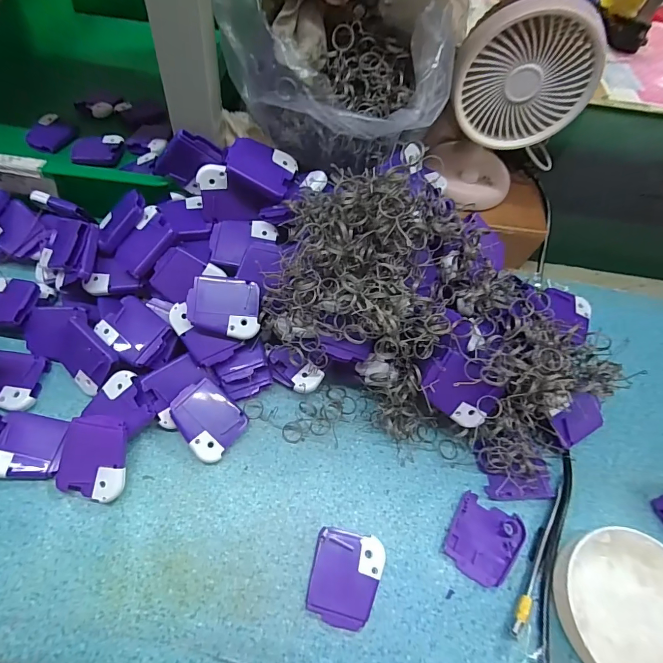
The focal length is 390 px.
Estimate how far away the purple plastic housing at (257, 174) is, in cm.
36.1
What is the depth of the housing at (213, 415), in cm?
33.8
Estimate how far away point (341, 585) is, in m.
0.290
